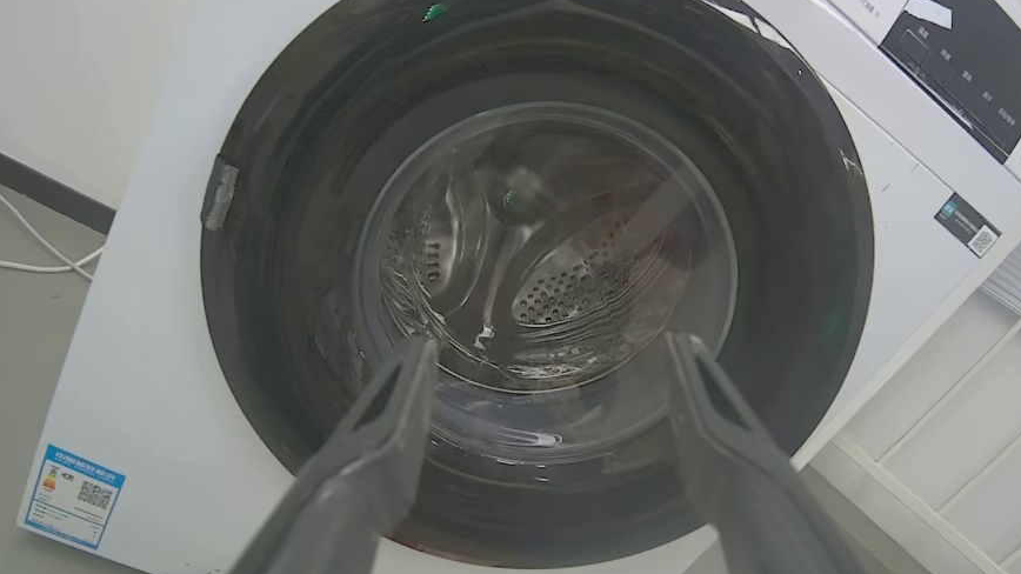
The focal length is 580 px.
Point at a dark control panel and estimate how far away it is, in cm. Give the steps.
Pixel: (969, 62)
Opposite edges: (931, 96), (1009, 16)
Size in the image = √((1009 − 931)² + (96 − 16)²) = 112 px
True size ≈ 8.6 cm
Depth = focal length × true size ÷ size in the image = 580 × 8.6 ÷ 112 = 44.5 cm
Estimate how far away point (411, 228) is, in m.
0.46
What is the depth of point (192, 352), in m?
0.46
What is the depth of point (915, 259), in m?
0.48
